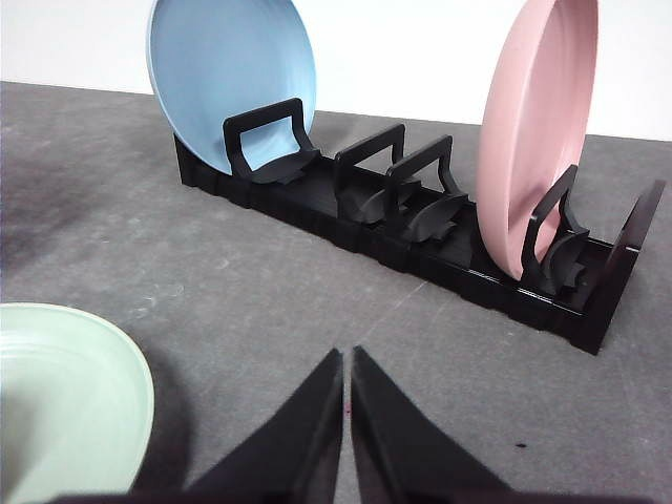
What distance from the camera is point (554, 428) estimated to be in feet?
0.83

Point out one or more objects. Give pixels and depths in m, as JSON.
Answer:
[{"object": "blue plate", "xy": [231, 80], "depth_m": 0.471}, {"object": "pink plate", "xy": [536, 138], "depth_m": 0.362}, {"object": "black dish rack", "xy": [421, 225], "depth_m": 0.384}]

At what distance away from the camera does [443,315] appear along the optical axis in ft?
1.08

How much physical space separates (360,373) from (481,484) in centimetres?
4.4

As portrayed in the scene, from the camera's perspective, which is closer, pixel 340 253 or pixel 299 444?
pixel 299 444

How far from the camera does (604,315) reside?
11.46 inches

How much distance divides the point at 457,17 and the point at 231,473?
0.67m

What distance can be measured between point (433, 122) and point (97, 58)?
53.6cm

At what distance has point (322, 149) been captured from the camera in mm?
586

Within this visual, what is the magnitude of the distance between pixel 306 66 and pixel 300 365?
0.36 meters

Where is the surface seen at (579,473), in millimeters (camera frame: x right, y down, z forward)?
(114, 108, 232)

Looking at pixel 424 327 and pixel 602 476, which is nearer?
pixel 602 476

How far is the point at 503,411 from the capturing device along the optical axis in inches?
10.31

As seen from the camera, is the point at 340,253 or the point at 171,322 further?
the point at 340,253

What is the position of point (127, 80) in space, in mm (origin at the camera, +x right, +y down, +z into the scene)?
(-347, -272, 762)

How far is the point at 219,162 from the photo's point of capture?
1.460 feet

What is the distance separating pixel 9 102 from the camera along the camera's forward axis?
0.70 m

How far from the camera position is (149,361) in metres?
0.28
